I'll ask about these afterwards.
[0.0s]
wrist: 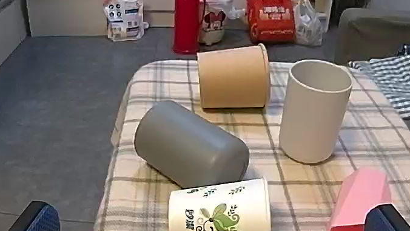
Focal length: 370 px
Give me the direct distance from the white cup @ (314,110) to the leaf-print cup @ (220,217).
Roughly 16.1 centimeters.
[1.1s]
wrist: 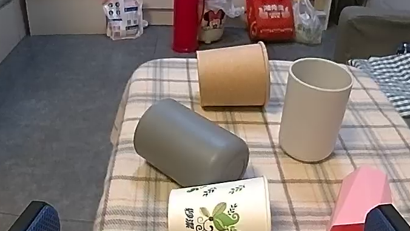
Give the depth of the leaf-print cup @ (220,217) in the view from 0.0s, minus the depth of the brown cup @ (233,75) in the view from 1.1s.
-18.0 centimeters.
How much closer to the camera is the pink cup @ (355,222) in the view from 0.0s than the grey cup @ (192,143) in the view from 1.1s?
6.9 centimeters.
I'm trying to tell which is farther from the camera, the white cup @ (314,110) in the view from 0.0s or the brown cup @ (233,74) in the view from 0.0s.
The brown cup.
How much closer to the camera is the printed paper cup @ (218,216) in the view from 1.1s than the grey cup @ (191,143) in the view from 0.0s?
6.5 centimeters.
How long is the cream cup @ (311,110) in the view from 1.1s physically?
Roughly 12.1 centimeters.
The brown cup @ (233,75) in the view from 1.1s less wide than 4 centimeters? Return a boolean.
False
